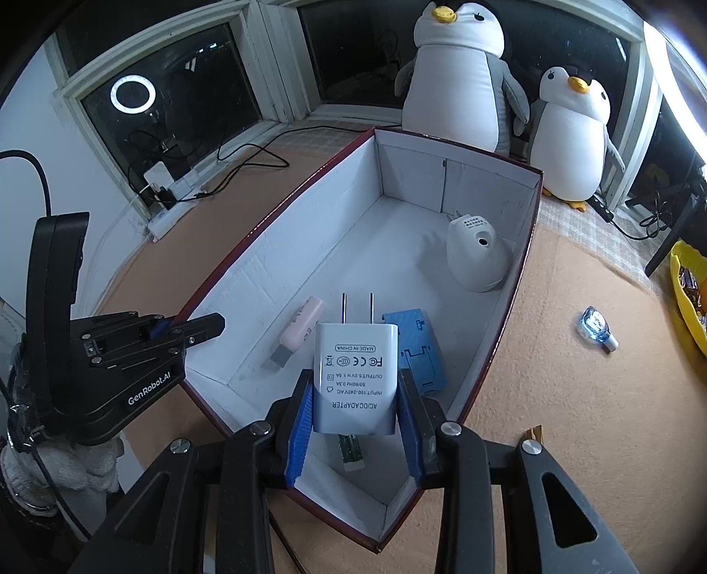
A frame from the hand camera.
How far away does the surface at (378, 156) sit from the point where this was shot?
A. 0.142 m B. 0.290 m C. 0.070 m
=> B.
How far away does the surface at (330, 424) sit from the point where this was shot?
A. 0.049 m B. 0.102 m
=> B.
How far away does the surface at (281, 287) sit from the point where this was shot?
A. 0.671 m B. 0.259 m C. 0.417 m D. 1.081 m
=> B.
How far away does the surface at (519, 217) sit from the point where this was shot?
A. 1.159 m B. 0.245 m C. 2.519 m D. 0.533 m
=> B.
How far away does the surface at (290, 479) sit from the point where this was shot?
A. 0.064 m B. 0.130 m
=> A.
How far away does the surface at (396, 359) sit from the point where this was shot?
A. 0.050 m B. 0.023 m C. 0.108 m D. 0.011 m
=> C.
